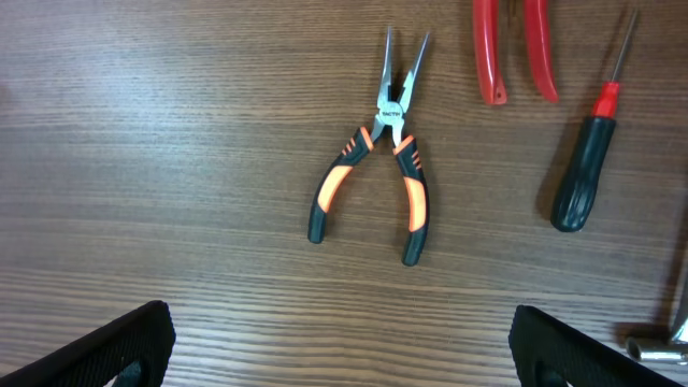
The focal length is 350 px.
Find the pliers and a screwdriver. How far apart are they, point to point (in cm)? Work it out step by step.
Pliers: pixel (390, 116), depth ≈ 23.9 cm
Screwdriver: pixel (574, 199), depth ≈ 22.0 cm
Gap in the image plane ≈ 12.8 cm
Depth gap = 23.9 - 22.0 = 1.9 cm
Distance = √(gap in the image plane² + depth gap²) = √(12.8² + 1.9²) = 12.9 cm
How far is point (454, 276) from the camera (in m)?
0.256
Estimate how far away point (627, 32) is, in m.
0.226
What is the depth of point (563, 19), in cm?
23.1
